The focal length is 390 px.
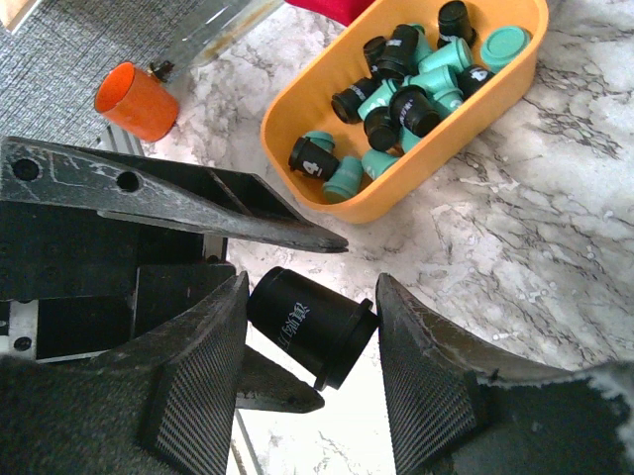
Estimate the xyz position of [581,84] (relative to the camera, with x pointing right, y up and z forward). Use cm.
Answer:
(21.5, 12.8, 31.6)

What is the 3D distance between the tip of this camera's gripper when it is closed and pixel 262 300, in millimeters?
19

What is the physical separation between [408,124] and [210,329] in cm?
27.6

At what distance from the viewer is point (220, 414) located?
0.344 feet

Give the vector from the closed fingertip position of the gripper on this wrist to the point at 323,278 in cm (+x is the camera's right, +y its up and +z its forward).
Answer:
(1.0, -1.9, 22.5)

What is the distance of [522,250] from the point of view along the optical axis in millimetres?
296

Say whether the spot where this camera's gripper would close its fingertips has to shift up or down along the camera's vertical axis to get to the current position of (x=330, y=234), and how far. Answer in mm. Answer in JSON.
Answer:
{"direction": "up", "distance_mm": 20}

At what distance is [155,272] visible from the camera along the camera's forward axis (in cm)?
17.5

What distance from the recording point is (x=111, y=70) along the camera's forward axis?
25.12 inches

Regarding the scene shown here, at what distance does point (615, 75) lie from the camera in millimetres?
305

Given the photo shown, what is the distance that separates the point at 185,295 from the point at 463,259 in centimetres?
22.3

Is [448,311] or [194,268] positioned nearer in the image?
[194,268]

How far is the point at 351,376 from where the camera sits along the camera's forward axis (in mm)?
329

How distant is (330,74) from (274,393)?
338mm

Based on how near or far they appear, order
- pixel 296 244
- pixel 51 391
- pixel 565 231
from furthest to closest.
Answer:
pixel 565 231 → pixel 296 244 → pixel 51 391

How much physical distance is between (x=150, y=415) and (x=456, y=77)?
1.195ft

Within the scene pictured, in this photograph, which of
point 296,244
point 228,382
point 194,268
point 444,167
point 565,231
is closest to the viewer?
point 228,382

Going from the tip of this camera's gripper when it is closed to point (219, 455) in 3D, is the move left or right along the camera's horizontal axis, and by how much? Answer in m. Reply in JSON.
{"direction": "left", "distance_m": 0.021}

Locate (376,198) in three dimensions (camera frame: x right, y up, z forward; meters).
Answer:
(0.047, 0.034, 0.319)

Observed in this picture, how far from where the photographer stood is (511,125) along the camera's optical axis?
334 mm

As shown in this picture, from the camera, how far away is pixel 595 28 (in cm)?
32.6

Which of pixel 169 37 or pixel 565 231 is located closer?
pixel 565 231

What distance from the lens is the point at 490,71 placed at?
13.02 inches

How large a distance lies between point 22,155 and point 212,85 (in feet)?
1.615

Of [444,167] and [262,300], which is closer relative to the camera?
[262,300]

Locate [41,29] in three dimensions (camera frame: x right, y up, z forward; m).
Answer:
(-0.405, 0.307, 0.561)

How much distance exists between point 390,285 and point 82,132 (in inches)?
29.05
